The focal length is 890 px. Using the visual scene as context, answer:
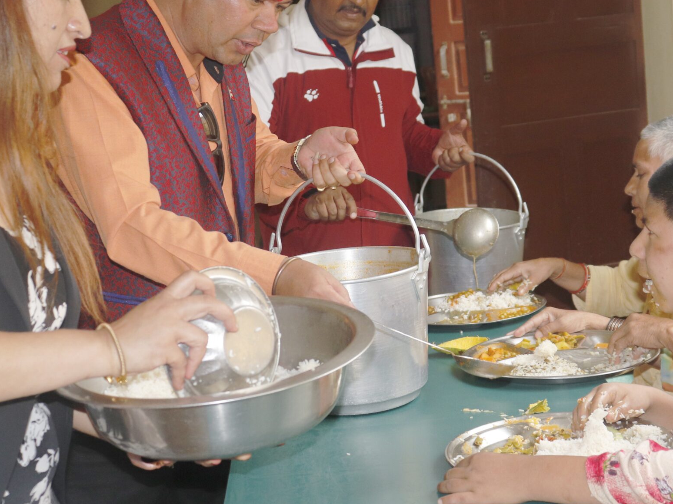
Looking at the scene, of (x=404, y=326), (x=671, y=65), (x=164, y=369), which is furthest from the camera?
(x=671, y=65)

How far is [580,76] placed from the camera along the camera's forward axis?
4.50 m

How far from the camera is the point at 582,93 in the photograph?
4.52m

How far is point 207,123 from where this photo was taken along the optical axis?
2.13 m

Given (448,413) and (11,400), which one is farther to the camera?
(448,413)

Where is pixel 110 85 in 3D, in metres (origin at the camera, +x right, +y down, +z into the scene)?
(-0.46, -0.34, 1.85)

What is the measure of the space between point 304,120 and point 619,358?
5.33ft

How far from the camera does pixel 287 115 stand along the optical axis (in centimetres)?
328

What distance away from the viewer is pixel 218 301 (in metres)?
1.15

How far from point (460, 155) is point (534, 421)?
1.55 meters

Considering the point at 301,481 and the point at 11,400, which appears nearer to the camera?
the point at 11,400

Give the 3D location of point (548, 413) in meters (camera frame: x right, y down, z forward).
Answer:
(0.42, 0.32, 1.74)

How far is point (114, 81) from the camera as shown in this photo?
1.86 metres

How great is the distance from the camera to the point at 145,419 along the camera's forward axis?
3.68 ft

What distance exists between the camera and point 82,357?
3.48ft

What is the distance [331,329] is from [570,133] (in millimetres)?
3452

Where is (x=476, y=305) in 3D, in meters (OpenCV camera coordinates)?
(0.40, 0.15, 2.52)

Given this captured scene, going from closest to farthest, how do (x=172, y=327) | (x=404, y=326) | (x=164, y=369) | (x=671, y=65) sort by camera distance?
(x=172, y=327), (x=164, y=369), (x=404, y=326), (x=671, y=65)

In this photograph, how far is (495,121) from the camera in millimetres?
4459

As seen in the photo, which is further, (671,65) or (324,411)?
(671,65)

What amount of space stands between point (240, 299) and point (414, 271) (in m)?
0.51

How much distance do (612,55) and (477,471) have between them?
354cm

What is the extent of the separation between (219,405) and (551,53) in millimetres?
3789
